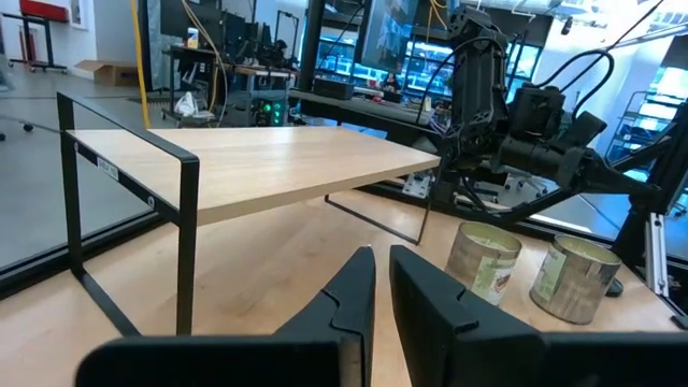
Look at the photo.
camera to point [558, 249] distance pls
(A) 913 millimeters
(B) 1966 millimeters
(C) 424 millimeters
C

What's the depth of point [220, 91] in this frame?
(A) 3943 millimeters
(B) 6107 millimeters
A

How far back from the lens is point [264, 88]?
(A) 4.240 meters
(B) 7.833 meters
A

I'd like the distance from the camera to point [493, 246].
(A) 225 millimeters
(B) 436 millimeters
B

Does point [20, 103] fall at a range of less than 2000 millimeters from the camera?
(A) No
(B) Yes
A

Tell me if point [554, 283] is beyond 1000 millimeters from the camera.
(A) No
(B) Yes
A

